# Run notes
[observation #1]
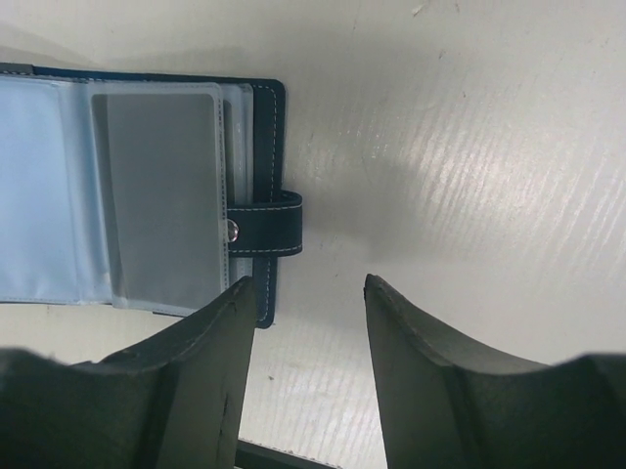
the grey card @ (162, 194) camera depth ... 14.5 centimetres
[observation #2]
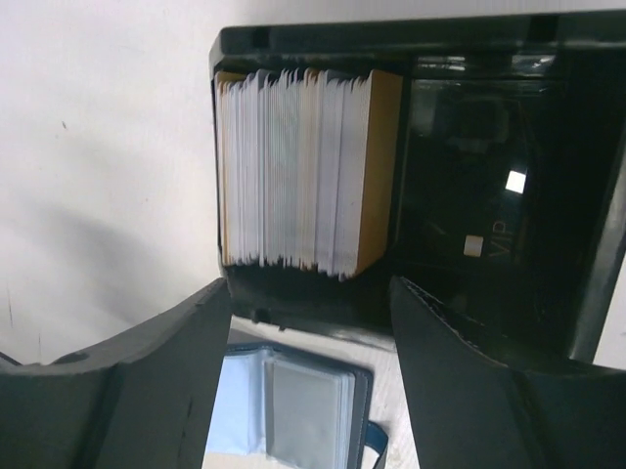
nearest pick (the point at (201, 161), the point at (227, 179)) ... the point at (227, 179)
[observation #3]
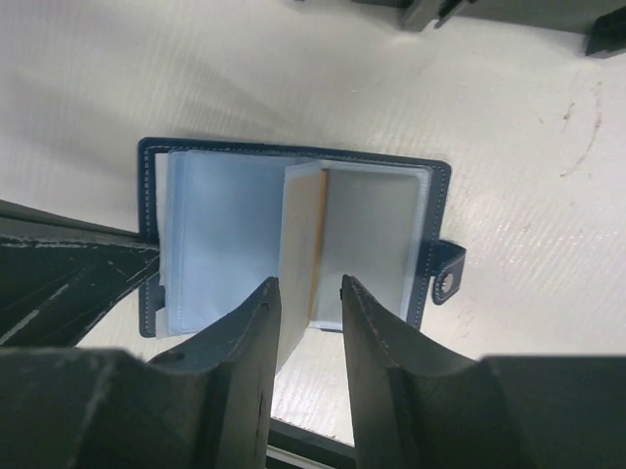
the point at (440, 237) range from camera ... 21.4 centimetres
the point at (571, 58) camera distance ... 18.6 centimetres
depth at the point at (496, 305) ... 22.4 centimetres
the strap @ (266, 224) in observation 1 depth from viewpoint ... 13.9 centimetres
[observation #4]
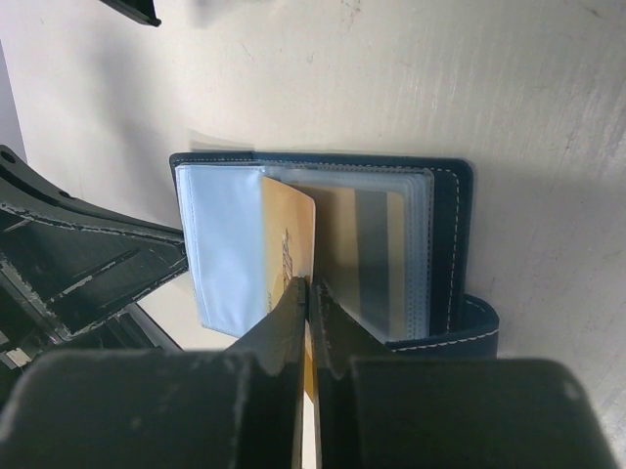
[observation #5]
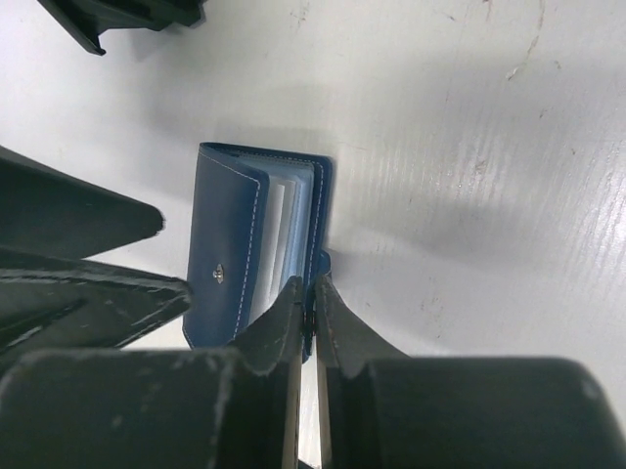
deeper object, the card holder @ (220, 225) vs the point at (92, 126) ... the point at (92, 126)
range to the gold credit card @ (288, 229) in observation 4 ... 16.1 centimetres
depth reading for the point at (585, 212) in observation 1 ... 14.0 centimetres
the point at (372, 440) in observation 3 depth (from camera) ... 7.2 centimetres
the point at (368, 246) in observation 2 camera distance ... 18.2 centimetres
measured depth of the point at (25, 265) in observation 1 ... 15.9 centimetres
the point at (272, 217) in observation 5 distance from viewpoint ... 15.8 centimetres
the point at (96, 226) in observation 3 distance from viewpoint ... 15.7 centimetres
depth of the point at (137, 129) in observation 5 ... 24.1 centimetres
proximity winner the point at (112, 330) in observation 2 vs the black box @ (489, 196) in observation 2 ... the black box @ (489, 196) in observation 2
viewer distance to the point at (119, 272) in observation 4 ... 20.4 centimetres
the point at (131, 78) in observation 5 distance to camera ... 23.7 centimetres
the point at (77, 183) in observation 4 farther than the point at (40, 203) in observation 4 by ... 21.3 centimetres
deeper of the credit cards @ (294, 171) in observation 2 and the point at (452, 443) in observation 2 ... the credit cards @ (294, 171) in observation 2
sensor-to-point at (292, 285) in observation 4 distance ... 13.0 centimetres
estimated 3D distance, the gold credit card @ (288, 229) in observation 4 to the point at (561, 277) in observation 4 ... 9.8 centimetres
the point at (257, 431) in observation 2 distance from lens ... 29.6 centimetres
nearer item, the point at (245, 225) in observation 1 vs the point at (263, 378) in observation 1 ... the point at (245, 225) in observation 1
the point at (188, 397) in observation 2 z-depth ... 9.9 centimetres
